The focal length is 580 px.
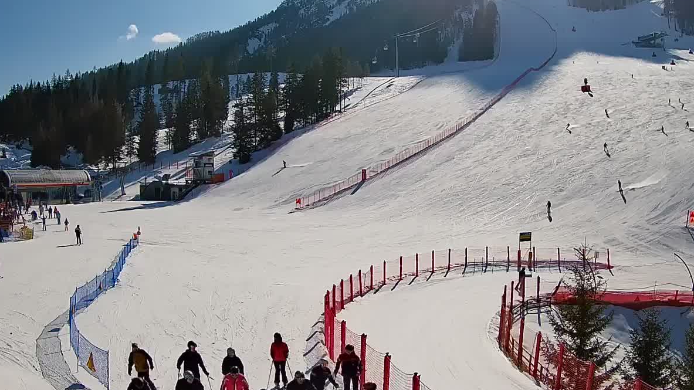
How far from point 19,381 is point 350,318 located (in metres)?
10.4

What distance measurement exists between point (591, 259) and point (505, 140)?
25222mm

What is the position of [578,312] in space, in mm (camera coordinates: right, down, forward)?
(7075, 3552, 17425)

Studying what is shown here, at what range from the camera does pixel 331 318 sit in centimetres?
1691

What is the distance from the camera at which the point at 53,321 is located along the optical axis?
19.1 meters

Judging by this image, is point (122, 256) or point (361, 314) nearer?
point (361, 314)

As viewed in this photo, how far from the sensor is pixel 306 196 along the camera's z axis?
168ft

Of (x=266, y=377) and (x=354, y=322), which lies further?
(x=354, y=322)

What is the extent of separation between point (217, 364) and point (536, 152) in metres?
40.6

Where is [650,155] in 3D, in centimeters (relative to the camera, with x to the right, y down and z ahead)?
(2443, -320, 4464)

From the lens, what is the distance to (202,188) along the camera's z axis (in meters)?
61.1

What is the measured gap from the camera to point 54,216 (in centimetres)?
5109

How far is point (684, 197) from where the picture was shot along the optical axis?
3671 cm

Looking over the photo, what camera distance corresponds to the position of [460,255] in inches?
1260

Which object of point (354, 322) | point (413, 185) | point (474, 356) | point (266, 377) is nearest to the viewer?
point (266, 377)

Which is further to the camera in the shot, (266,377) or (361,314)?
(361,314)

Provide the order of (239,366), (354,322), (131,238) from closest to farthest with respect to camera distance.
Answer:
(239,366) → (354,322) → (131,238)

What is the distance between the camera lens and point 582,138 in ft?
168

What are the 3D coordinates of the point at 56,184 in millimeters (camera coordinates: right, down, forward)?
(-33595, -1432, 69805)

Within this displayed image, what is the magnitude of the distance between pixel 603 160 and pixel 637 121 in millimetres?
12076

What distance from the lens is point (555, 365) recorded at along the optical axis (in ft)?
58.7

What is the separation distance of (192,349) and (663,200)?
34649 mm

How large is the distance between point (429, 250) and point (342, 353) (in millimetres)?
21607
